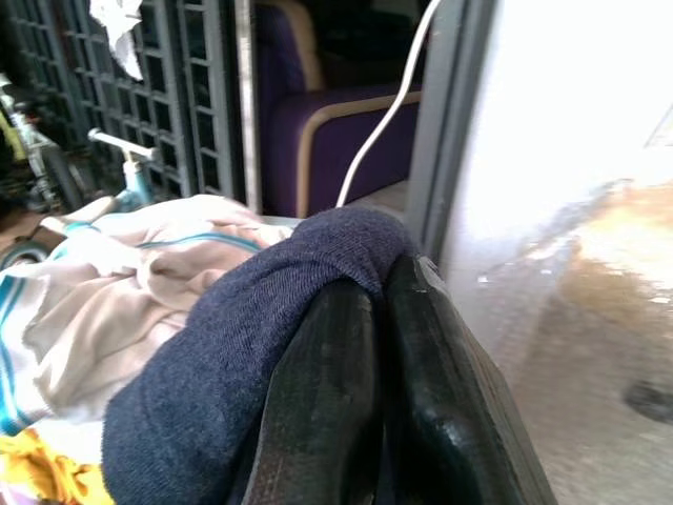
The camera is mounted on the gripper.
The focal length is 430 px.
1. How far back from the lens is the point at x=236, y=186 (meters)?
about 1.247 meters
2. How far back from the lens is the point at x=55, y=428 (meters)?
about 0.251 meters
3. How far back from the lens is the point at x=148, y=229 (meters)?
about 0.410 meters
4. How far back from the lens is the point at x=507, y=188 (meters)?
about 0.748 meters
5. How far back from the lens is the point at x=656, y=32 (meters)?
about 0.539 meters
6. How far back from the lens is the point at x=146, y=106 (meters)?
about 1.339 meters
